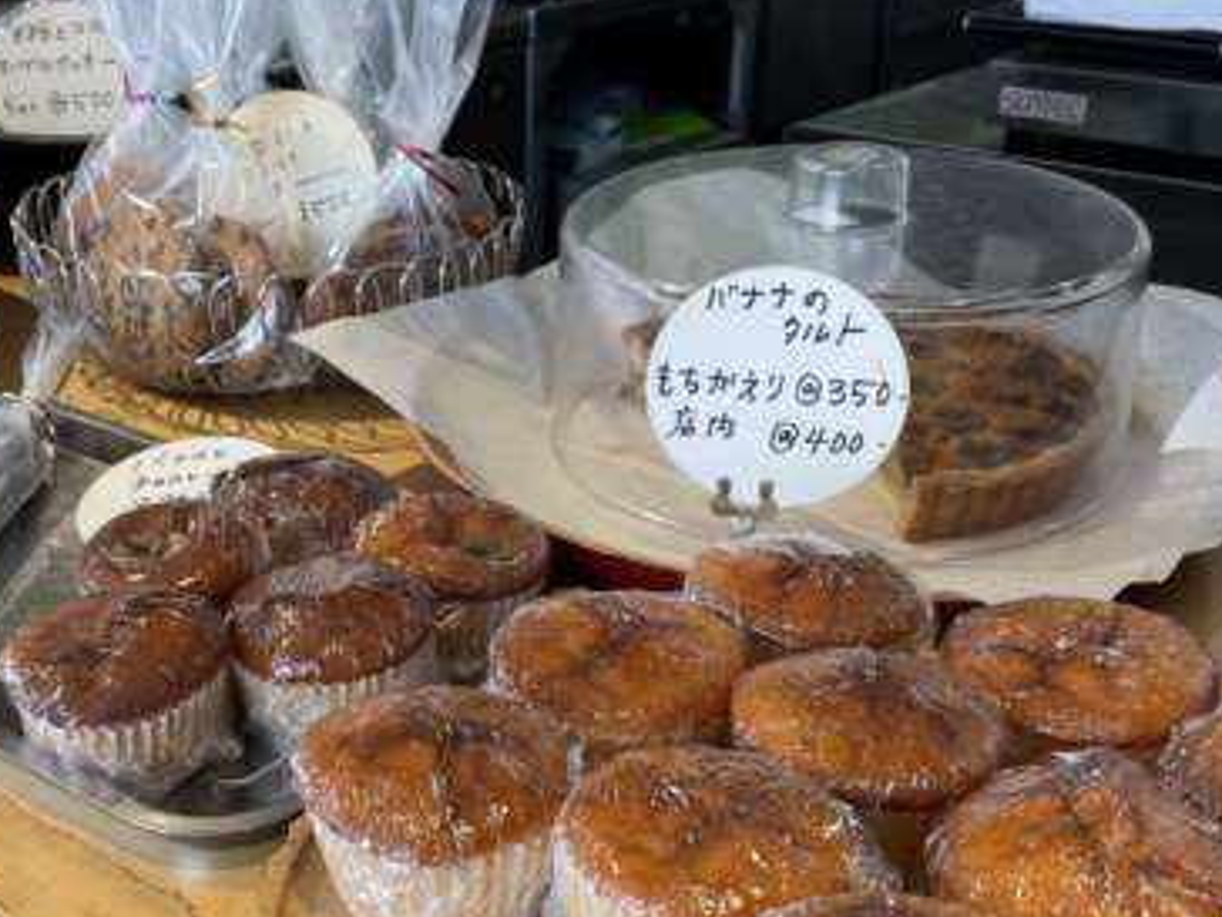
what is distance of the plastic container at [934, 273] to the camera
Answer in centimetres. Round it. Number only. 110
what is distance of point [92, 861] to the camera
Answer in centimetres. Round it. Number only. 86
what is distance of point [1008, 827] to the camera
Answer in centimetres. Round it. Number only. 76
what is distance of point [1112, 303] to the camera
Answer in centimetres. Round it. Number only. 105
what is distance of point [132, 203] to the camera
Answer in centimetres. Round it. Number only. 115
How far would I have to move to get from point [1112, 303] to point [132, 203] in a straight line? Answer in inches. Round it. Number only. 17
